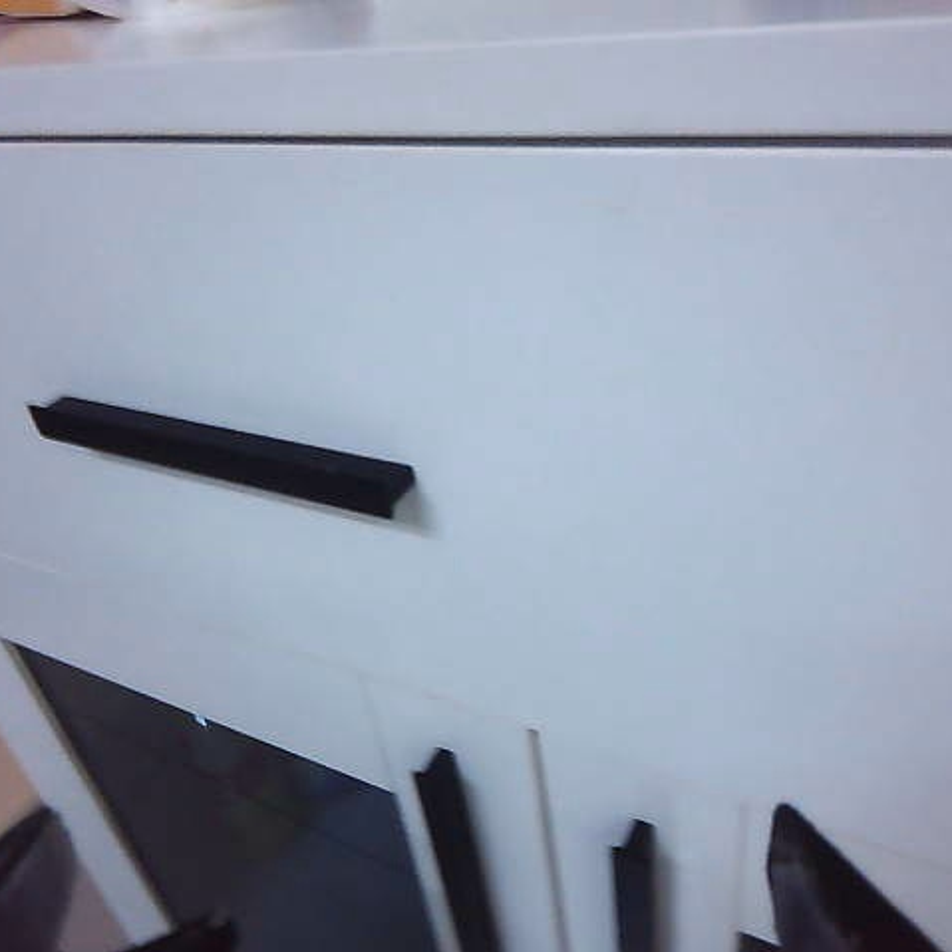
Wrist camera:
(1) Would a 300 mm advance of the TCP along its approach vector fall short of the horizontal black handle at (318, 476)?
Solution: no
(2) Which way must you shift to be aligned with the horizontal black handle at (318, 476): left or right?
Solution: left
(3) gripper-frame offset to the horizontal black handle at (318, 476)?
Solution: left: 44 mm, down: 52 mm, forward: 154 mm
